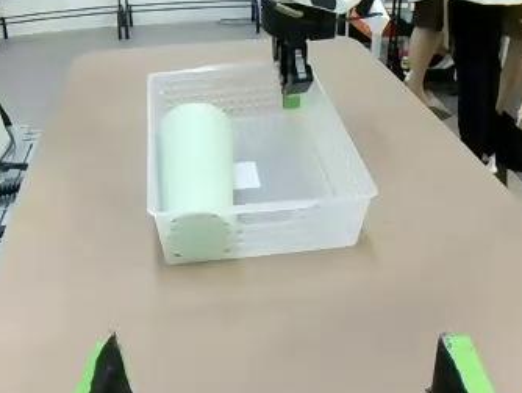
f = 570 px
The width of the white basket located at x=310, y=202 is 21 centimeters.
